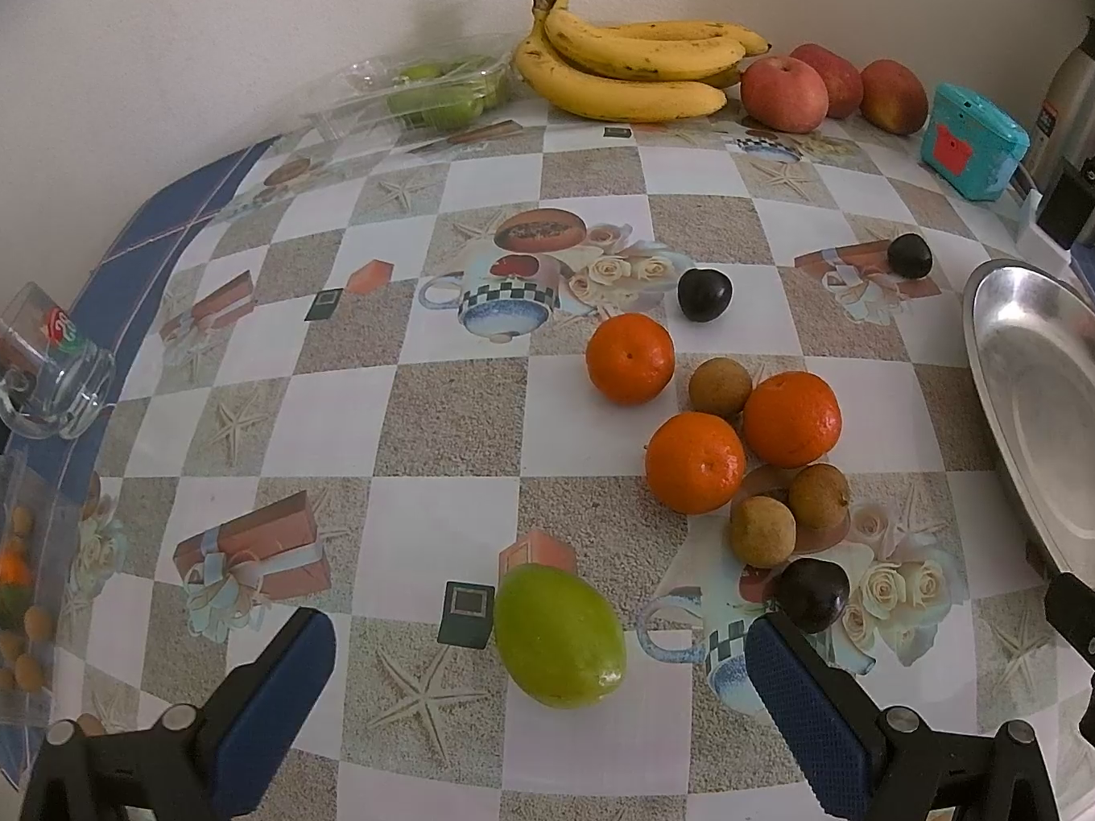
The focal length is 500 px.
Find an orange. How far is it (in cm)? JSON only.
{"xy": [695, 461], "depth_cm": 16.3}
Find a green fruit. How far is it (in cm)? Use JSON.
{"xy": [560, 643], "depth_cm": 14.5}
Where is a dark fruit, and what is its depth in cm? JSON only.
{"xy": [811, 592], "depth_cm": 15.0}
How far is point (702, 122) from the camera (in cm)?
30.9
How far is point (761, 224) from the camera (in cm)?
24.6
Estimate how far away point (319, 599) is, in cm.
19.1
